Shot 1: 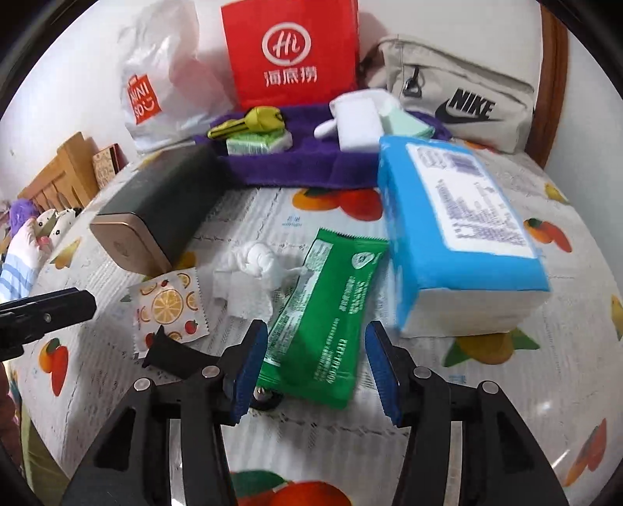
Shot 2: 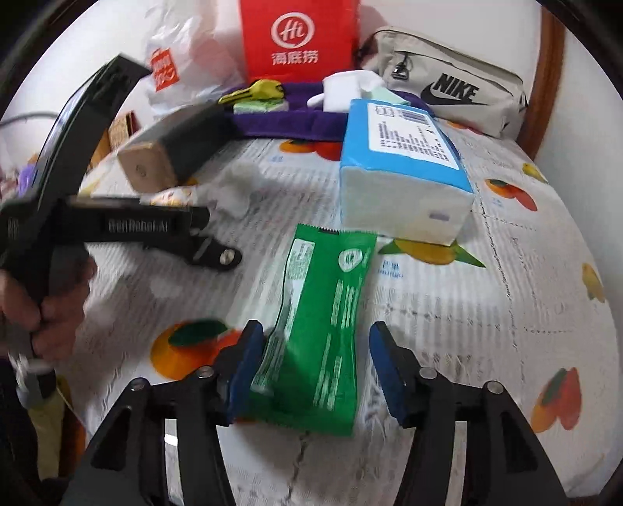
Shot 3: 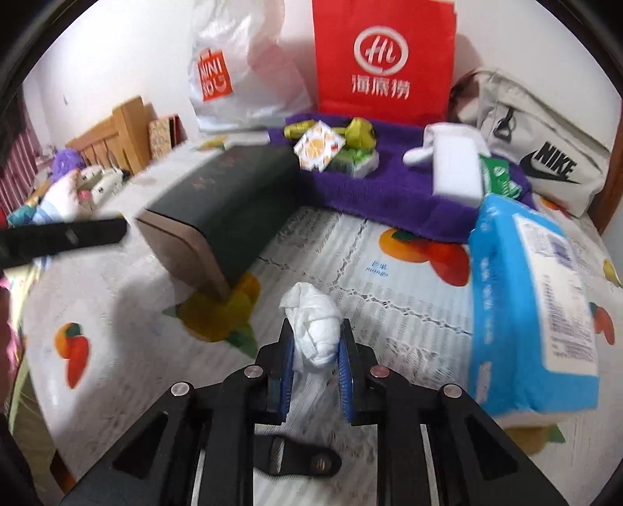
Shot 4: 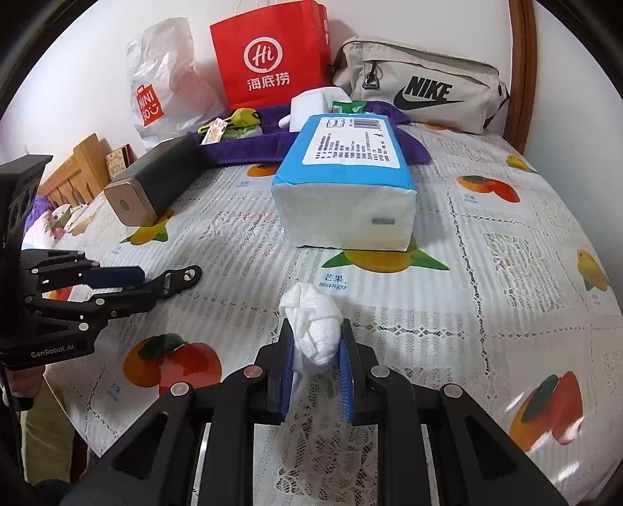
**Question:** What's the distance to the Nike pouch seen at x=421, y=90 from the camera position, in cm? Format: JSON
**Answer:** {"answer_cm": 32.5}

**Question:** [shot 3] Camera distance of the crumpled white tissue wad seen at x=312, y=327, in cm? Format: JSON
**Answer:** {"answer_cm": 10.5}

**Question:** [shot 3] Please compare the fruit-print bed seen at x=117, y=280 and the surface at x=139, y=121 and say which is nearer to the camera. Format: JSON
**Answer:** {"answer": "fruit-print bed seen at x=117, y=280"}

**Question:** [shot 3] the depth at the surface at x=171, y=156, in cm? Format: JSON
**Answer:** {"answer_cm": 36.2}

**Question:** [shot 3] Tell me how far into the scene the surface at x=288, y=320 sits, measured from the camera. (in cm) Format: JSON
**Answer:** {"answer_cm": 11.3}

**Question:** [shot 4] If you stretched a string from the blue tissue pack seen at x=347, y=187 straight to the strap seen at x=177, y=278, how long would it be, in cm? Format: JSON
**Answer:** {"answer_cm": 14.1}

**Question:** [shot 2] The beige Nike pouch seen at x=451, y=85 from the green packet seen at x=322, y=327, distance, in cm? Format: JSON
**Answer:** {"answer_cm": 47.8}

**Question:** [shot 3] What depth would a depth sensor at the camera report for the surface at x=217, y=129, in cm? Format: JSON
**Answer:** {"answer_cm": 40.3}

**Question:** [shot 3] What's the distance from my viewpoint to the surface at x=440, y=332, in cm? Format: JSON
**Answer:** {"answer_cm": 14.0}

